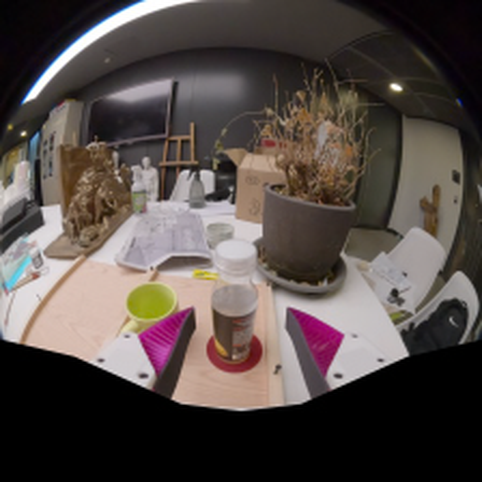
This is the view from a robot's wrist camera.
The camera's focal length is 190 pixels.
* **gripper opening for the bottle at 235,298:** 1.9 inches.
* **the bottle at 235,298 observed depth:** 7.1 inches.
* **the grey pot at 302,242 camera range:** 14.4 inches.
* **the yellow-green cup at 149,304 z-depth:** 10.5 inches.
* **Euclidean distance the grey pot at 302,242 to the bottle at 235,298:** 9.1 inches.
